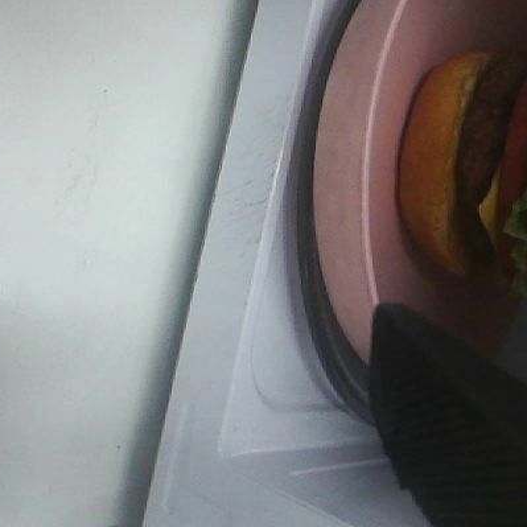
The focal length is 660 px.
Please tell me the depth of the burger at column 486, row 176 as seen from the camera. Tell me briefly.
Somewhere near 10.6 inches.
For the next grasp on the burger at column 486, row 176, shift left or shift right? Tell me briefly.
The burger at column 486, row 176? right.
